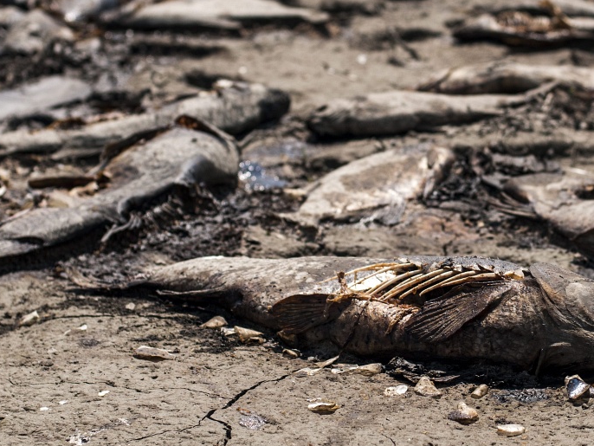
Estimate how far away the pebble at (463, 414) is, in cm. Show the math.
Edge pixels: (454, 409), (475, 421)
Actual size: about 9.3 cm
Size in pixels = sqrt((475 - 454)^2 + (421 - 409)^2) = 24 px
Focal length: about 910 px
Distance = focal length * actual size / size in pixels = 910 * 9.3 / 24 = 352.6 cm
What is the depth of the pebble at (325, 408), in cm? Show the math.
Edge pixels: (307, 407), (339, 407)
Actual size: about 12.0 cm
Size in pixels = 339 - 307 = 32 px
Distance = focal length * actual size / size in pixels = 910 * 12.0 / 32 = 341.2 cm
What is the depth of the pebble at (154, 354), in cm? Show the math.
Edge pixels: (134, 350), (174, 357)
Actual size: about 17.6 cm
Size in pixels = sqrt((174 - 134)^2 + (357 - 350)^2) = 41 px
Distance = focal length * actual size / size in pixels = 910 * 17.6 / 41 = 390.6 cm
